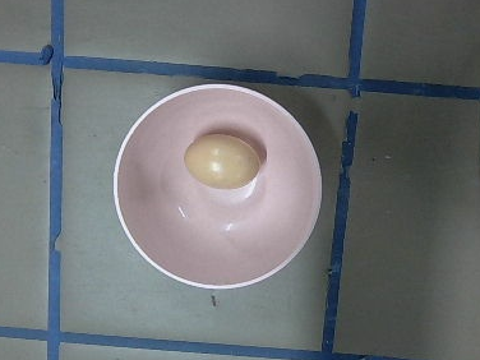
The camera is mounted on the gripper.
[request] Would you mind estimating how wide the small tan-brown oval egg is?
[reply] 5.6 cm
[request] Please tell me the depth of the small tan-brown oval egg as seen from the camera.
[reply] 44.5 cm
